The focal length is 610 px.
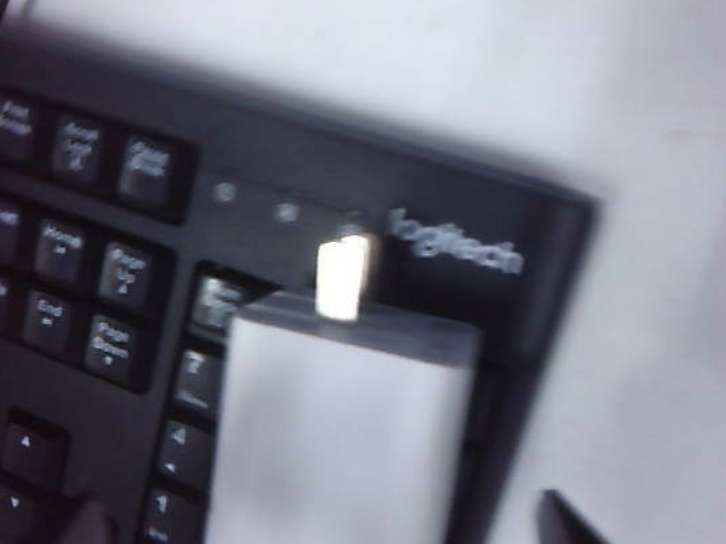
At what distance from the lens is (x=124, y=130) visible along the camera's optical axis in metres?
0.144

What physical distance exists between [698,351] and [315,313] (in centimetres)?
8.6

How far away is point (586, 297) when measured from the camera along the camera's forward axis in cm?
14.0

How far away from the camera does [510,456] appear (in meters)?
0.138

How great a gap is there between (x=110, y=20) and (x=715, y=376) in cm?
17.4

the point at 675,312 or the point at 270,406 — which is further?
the point at 675,312

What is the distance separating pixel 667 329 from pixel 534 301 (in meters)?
0.034

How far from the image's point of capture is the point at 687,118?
131 millimetres

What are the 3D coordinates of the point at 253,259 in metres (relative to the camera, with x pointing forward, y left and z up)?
(0.142, 0.025, 0.003)

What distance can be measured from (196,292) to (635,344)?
0.102 metres

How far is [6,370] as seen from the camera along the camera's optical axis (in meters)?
0.165

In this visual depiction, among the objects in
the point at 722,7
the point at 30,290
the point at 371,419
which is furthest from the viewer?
the point at 30,290

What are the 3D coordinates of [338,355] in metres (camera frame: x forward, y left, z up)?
(0.103, 0.004, -0.014)

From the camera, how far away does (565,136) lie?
0.138 meters

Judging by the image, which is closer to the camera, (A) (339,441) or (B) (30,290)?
(A) (339,441)

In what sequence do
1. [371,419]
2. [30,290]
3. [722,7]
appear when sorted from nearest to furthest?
[371,419], [722,7], [30,290]

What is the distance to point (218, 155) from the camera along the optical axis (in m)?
0.141

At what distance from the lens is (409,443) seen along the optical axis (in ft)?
0.335

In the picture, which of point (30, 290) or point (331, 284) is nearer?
point (331, 284)

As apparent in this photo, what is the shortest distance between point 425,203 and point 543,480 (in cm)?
7.4

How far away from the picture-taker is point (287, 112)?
0.137 m

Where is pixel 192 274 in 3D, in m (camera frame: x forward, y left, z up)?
(0.146, 0.040, -0.001)

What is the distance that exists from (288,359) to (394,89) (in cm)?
7.4
